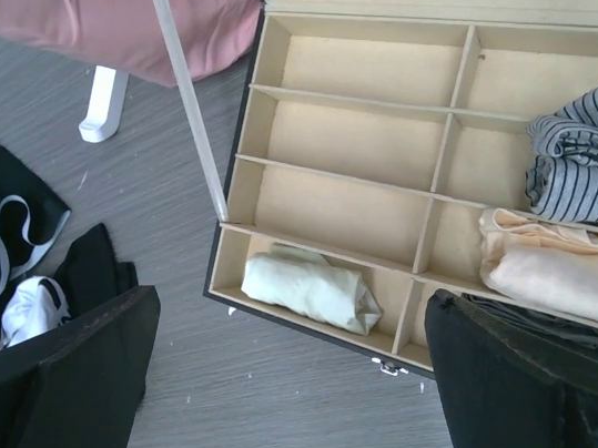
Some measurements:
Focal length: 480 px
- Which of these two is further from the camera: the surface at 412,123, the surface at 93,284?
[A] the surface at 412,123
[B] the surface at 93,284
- [B]
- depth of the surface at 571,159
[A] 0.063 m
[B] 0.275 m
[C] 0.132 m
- [B]
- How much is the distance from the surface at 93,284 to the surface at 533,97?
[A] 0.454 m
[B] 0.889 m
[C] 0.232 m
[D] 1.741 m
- [A]
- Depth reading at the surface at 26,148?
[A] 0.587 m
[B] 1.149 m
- [A]
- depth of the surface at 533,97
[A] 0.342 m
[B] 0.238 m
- [A]
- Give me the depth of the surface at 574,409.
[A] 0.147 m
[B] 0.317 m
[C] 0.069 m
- [C]
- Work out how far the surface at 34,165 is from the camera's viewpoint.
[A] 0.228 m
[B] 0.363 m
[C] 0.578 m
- [C]
